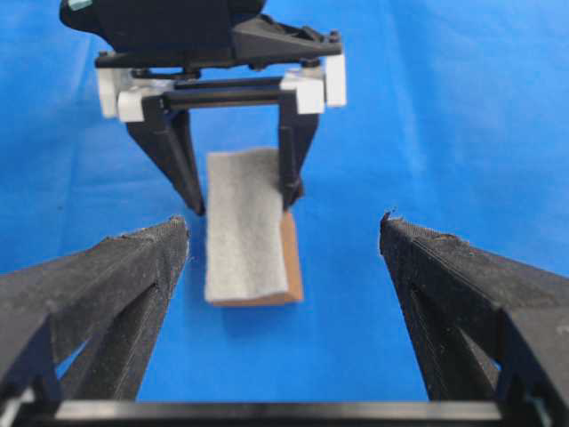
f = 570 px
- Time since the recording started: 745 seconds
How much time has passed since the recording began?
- 745 seconds
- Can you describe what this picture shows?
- A black robotic gripper reaches down around a greyish-tan rectangular block on a blue surface, with two dark gripper fingers in the foreground.
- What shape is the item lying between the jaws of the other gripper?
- A rectangular block
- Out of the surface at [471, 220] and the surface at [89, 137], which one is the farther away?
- My answer is the surface at [89, 137].
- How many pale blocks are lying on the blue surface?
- There is one pale block on the blue surface.
